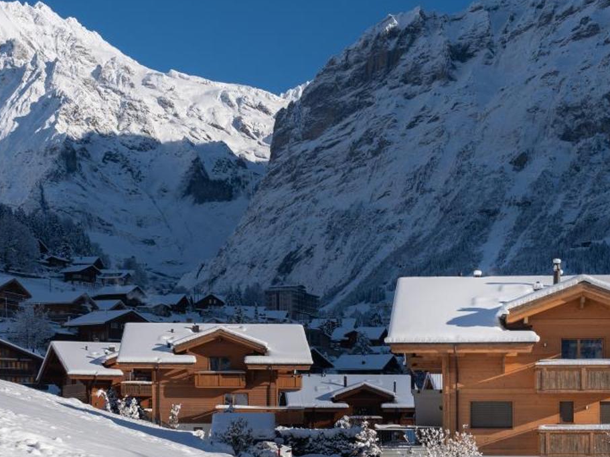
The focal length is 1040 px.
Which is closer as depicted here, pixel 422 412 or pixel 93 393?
pixel 422 412

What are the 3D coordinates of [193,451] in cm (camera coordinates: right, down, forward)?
(-351, 705, 3310)

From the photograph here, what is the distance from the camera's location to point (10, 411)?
27320mm

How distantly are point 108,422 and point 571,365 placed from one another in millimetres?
17923

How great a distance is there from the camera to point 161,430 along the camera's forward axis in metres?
43.1

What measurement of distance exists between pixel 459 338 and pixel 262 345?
94.8ft

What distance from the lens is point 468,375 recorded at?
4246cm

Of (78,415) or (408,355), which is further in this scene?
(408,355)

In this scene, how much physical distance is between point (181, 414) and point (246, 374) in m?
4.94

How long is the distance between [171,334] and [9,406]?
139 feet

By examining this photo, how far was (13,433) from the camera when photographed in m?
23.1

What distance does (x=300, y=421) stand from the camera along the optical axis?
71332 mm

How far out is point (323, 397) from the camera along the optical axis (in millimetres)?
71851

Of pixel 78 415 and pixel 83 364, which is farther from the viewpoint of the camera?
pixel 83 364

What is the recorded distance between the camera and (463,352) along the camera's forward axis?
137ft

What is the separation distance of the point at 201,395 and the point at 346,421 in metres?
9.80

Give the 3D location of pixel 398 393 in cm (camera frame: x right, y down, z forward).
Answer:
(694, 1222, 7644)

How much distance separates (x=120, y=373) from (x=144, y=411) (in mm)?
14837

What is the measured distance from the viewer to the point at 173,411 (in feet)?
204

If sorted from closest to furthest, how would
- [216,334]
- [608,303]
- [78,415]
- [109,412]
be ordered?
[78,415], [608,303], [109,412], [216,334]

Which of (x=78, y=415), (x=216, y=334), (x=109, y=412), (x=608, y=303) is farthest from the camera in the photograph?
(x=216, y=334)

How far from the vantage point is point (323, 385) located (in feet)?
243

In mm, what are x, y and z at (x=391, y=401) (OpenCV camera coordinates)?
(6248, 12472, 74727)
